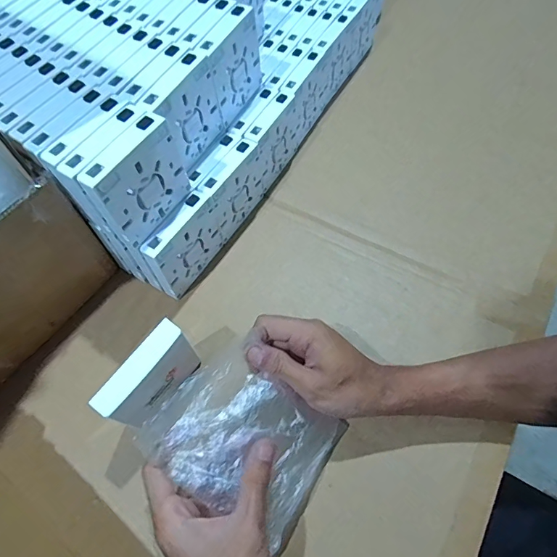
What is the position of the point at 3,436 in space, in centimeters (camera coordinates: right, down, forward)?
(-25.9, 14.8, 38.1)

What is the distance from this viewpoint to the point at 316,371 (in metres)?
0.325

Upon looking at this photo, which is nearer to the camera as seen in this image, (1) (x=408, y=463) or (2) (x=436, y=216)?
(1) (x=408, y=463)

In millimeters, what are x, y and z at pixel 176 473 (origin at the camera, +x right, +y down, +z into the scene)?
(-77, 147, 305)

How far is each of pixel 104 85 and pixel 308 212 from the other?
256 mm

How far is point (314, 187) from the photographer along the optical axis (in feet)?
1.713

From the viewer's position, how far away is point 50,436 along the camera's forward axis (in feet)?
1.242

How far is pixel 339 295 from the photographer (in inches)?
17.47

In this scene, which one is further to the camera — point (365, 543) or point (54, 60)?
point (54, 60)

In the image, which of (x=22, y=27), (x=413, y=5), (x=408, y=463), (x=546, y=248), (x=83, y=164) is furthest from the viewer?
(x=413, y=5)

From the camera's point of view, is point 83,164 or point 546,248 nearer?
point 83,164

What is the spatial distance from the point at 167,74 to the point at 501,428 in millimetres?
436

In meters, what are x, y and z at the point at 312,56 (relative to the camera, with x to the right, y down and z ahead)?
(0.042, -0.276, 0.504)

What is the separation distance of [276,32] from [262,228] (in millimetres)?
266

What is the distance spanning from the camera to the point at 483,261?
1.481 feet

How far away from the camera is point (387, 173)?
0.524 m

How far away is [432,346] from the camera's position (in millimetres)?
407

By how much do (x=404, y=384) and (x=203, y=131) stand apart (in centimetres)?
31.3

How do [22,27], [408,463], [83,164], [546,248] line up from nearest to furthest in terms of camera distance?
[83,164]
[408,463]
[22,27]
[546,248]

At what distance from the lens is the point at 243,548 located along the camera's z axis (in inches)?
10.65

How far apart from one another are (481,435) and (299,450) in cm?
16.9

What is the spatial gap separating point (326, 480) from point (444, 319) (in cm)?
19.9

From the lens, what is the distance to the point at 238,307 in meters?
0.441
